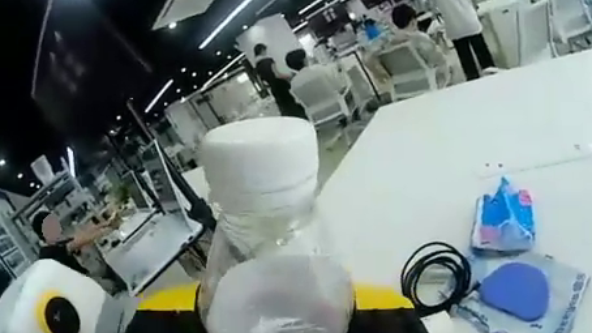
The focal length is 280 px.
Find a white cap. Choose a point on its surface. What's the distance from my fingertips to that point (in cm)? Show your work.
Where the fingertips would meet: at (296, 279), depth ≈ 12.8 cm
White cap: at (261, 159), depth ≈ 7.7 cm
Forward = object depth − fingertip depth = 7.7 − 12.8 = -5.1 cm
Right of the fingertips ≈ -1.5 cm
Down from the fingertips ≈ -5.7 cm
Total distance = √(forward² + right² + down²) = √((-5.1)² + (-1.5)² + (-5.7)²) = 7.8 cm
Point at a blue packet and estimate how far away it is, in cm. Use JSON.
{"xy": [505, 217], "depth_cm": 29.2}
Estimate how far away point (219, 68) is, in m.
5.445
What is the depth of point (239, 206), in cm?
8.3
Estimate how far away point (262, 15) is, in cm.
528.8
